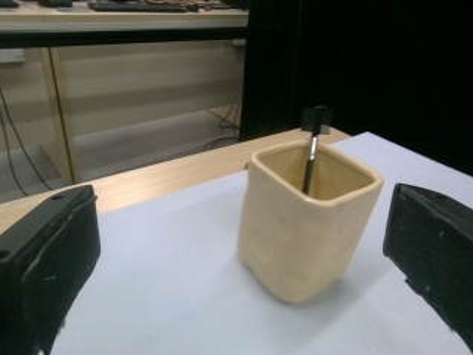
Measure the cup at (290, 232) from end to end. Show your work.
Real size ~ 13.0 cm
Edges: (267, 287), (328, 145)
Size in the image = sqrt((328 - 267)**2 + (287 - 145)**2) = 155 px
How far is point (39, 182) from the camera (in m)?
1.474
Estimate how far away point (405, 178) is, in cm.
46.1
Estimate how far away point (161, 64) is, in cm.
151.0
